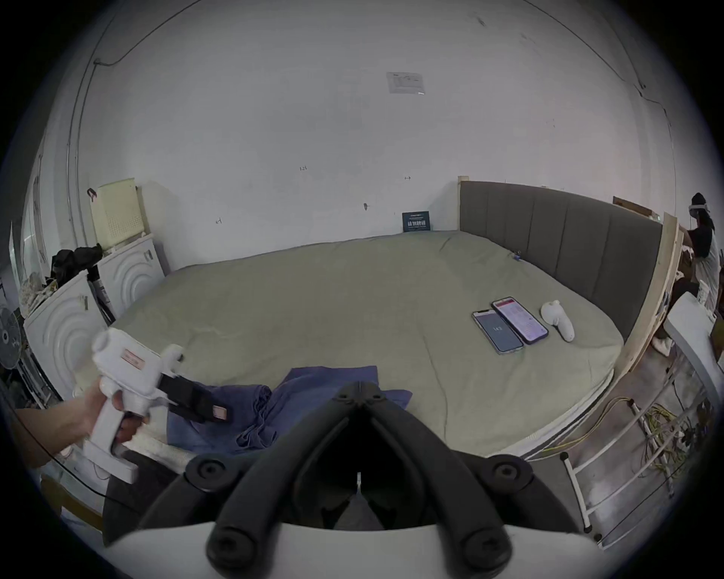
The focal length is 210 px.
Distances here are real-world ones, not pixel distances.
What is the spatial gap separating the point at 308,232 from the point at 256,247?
36.9cm

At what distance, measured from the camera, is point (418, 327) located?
0.474m

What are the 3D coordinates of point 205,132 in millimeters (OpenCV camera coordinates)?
(-1008, -1014, 880)

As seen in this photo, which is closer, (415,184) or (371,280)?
(371,280)

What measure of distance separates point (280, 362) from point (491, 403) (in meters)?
0.408

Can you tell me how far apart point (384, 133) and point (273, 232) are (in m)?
0.906

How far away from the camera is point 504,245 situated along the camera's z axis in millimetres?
774

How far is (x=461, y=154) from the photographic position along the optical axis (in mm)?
1094

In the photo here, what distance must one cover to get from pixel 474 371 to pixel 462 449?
153 mm

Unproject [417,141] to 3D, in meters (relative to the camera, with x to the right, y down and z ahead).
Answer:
(0.329, -0.891, 1.058)

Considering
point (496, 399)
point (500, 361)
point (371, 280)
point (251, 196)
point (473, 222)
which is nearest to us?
point (496, 399)

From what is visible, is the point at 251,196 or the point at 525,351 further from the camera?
the point at 251,196

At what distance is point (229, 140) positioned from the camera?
943 millimetres

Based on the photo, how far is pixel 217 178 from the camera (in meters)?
1.047

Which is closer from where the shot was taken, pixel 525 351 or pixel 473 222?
pixel 525 351

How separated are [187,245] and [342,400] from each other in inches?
68.69

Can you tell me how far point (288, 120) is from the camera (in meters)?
0.943

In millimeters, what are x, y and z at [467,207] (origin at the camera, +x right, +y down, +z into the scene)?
(598, -470, 1071)

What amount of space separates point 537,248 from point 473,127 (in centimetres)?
101.1

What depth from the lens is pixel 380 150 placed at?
1.078 m

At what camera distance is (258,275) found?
0.880 metres

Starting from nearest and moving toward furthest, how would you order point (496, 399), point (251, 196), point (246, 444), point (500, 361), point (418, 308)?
point (246, 444)
point (496, 399)
point (500, 361)
point (418, 308)
point (251, 196)

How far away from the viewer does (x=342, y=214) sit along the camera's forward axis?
1.240m
